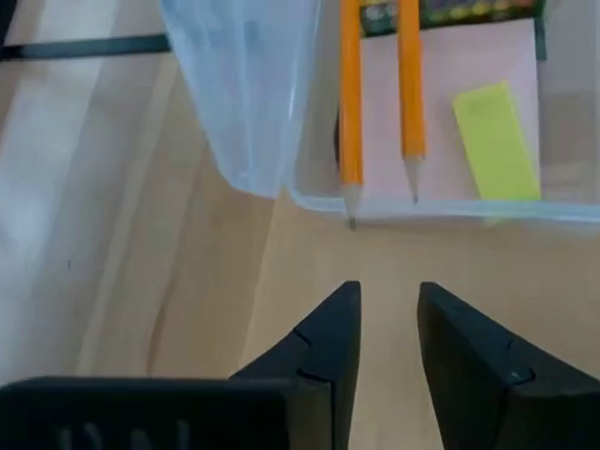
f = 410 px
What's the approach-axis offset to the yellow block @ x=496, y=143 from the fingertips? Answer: 5.8 centimeters
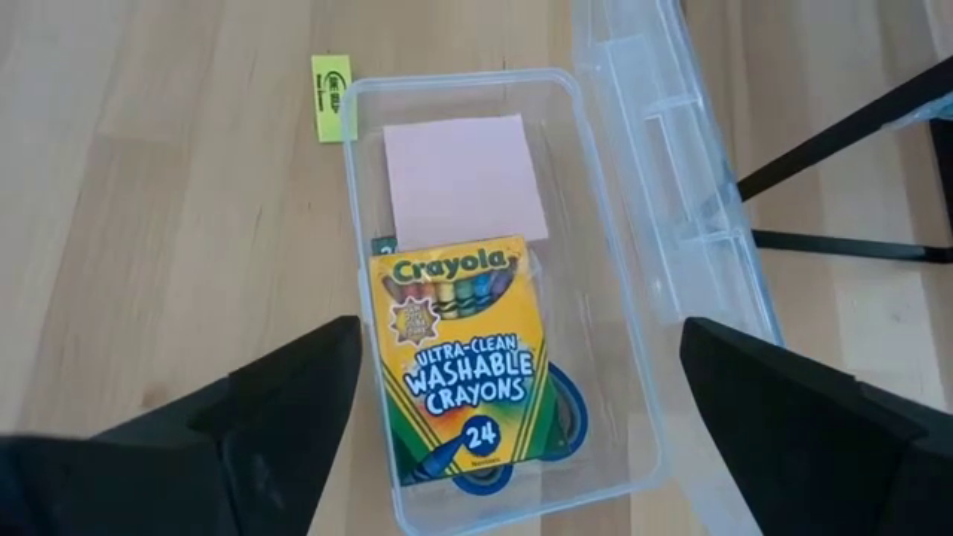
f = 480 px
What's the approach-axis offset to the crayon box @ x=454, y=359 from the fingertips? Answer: 8.3 centimeters
